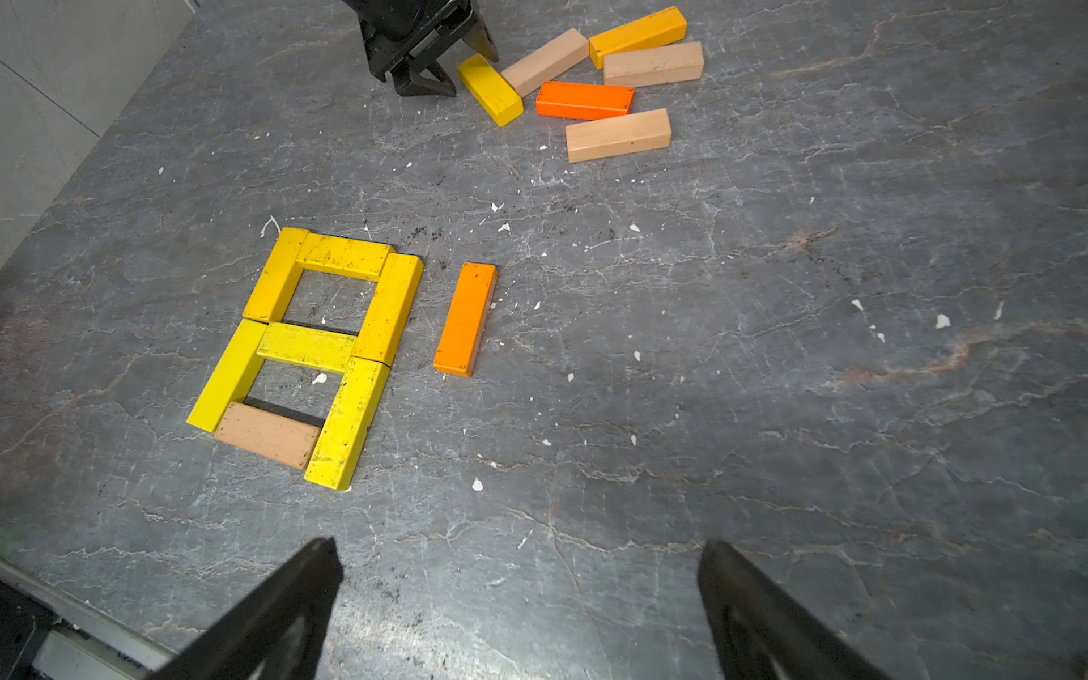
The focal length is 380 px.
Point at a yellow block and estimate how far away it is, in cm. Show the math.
Position in the image: (341, 440)
Edges: (328, 416), (368, 430)
Span in the image = sqrt((368 - 328)^2 + (430 - 416)^2) = 42 px
Real span: about 3.2 cm
Distance from the camera = focal length * real span / span in the image = 380 * 3.2 / 42 = 29.0 cm
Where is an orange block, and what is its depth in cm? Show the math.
Position in the image: (564, 100)
Edges: (538, 97), (631, 105)
Span in the image = sqrt((631 - 538)^2 + (105 - 97)^2) = 93 px
Real span: about 9.0 cm
Distance from the camera = focal length * real span / span in the image = 380 * 9.0 / 93 = 36.8 cm
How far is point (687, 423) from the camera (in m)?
0.256
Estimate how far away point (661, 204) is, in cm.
32.1
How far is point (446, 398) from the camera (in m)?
0.291
